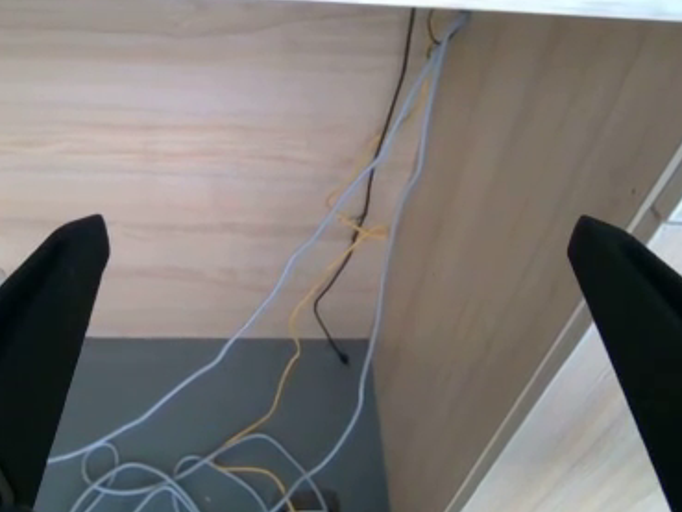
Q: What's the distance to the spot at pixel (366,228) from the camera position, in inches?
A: I'd estimate 42.3 in.
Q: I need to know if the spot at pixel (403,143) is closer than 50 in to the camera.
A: Yes
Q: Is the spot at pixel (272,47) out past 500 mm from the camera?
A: Yes
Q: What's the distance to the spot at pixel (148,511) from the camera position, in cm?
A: Maybe 105.6 cm.
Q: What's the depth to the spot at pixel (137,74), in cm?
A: Maybe 85.3 cm.
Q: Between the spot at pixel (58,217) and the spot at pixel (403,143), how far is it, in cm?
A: 58.8 cm
